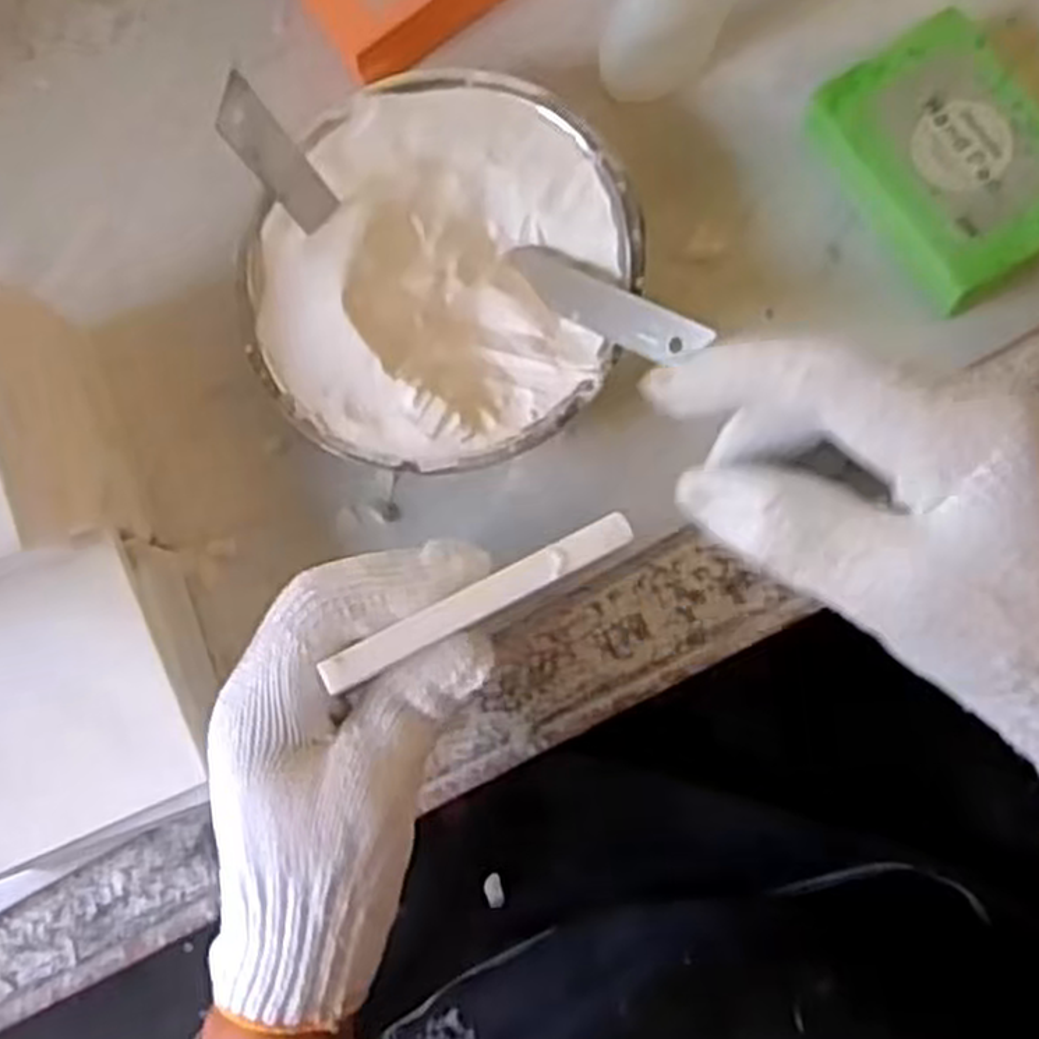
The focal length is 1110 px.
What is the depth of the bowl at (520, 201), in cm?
43.1
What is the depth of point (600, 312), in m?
0.40
